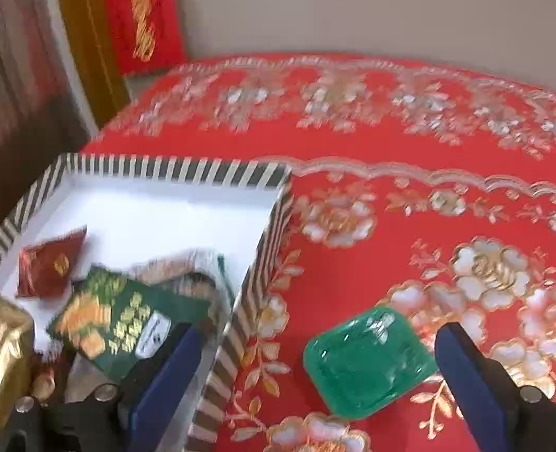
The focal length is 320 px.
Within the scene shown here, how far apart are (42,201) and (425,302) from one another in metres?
0.31

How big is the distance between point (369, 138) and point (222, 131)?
0.460 ft

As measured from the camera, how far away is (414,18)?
39.0cm

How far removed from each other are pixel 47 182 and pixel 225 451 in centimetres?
25.7

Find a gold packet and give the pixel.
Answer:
[0,364]

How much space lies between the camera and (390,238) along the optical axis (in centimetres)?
19.4

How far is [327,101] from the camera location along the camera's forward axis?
0.33 metres

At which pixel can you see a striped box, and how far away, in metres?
(264, 254), 0.161 metres

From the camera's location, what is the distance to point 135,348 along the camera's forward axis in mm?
120

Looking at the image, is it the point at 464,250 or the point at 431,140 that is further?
the point at 431,140

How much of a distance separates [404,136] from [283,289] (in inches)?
7.55

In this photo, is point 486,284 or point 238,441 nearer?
point 238,441

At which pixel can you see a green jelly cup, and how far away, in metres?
[367, 361], 0.127 metres

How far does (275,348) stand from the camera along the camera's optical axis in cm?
15.3

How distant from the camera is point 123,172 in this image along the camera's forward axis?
0.23 meters

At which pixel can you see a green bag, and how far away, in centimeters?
[123, 316], 13.0 centimeters

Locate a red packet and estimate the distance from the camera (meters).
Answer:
(50, 261), 0.173 meters

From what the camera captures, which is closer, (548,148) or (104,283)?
(104,283)

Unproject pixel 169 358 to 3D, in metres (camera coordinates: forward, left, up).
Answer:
(0.089, 0.034, -0.040)

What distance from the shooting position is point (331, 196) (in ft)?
0.74

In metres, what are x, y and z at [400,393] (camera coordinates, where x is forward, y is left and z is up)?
(0.113, -0.049, -0.069)

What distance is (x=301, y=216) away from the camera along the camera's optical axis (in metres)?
0.21
